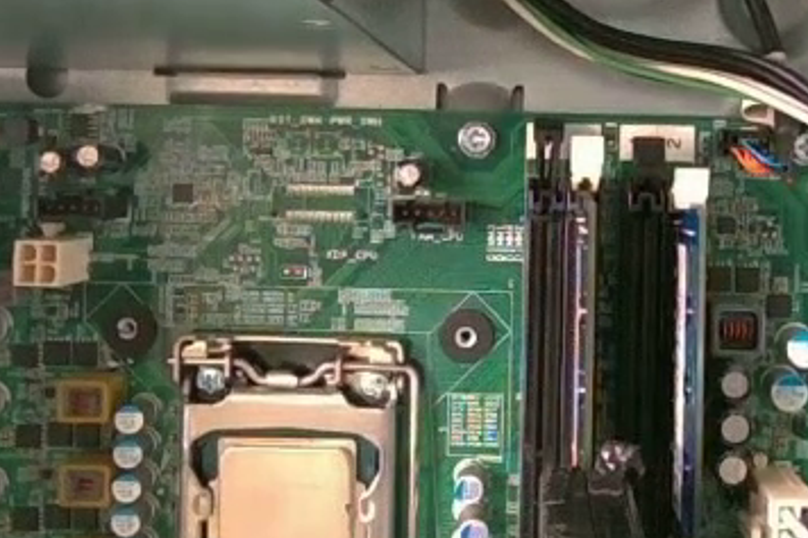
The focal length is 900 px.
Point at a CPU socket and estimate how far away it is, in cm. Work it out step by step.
Location: (298, 441)
Edge pixels: (181, 486), (417, 480)
Size in the image = √((417 − 181)² + (486 − 480)²) = 236 px
Real size ≈ 5.1 cm
Distance from the camera = focal length × real size ÷ size in the image = 900 × 5.1 ÷ 236 = 19.4 cm
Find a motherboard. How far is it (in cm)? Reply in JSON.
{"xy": [162, 368], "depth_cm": 19.7}
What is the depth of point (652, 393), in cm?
18.2
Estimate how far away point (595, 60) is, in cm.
19.6
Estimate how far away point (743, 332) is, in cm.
19.1
